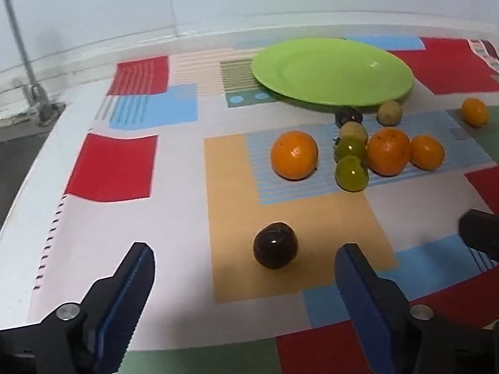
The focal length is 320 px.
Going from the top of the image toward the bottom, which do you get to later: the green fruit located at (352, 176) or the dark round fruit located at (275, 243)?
the dark round fruit
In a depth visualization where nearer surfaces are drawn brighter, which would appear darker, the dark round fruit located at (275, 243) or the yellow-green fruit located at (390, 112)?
the yellow-green fruit
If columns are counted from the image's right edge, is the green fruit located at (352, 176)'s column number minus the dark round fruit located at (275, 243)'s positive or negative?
negative
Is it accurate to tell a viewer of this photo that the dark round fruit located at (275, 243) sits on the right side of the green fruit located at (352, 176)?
no
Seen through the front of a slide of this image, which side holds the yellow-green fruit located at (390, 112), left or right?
right
